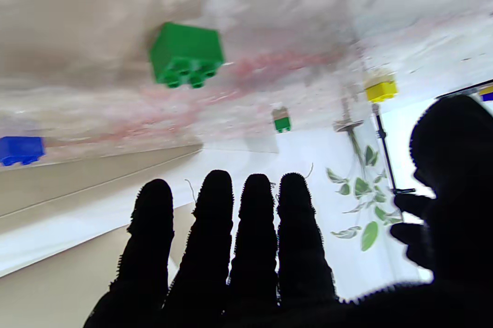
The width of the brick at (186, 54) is 1.7 inches.
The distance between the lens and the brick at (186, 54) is 5.1 inches.
